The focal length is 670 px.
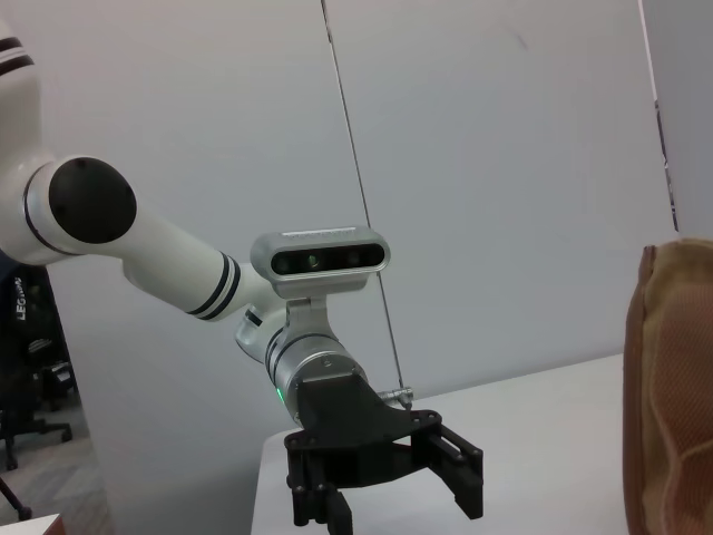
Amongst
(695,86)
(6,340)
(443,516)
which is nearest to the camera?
(443,516)

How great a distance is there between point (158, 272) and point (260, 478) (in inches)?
13.30

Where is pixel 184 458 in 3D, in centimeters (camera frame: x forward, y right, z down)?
(90.0, -23.8, 25.1)

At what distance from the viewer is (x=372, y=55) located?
0.85 metres

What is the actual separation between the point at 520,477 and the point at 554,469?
0.03m

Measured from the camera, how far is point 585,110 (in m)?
0.88

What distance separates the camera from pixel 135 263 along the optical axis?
52.6 centimetres

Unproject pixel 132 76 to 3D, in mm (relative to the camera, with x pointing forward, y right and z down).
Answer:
(837, -285, -237)

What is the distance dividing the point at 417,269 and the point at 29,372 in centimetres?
269.1

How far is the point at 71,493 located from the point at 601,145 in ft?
7.16

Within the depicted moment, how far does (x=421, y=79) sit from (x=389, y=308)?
299 millimetres

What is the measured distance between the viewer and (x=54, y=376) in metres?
3.30

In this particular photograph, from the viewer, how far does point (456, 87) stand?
867 millimetres

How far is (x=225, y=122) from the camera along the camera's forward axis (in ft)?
2.79

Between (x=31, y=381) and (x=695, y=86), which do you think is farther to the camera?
(x=31, y=381)

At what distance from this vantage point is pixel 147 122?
33.26 inches

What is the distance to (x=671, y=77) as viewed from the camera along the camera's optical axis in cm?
86.1

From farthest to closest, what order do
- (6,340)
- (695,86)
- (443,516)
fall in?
(6,340), (695,86), (443,516)

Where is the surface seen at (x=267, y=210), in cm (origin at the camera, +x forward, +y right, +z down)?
(87.0, -12.4, -7.6)

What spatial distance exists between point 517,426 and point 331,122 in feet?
1.43

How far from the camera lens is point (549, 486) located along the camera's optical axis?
633mm

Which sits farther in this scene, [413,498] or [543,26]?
[543,26]

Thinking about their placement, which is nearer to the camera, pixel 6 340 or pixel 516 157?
pixel 516 157
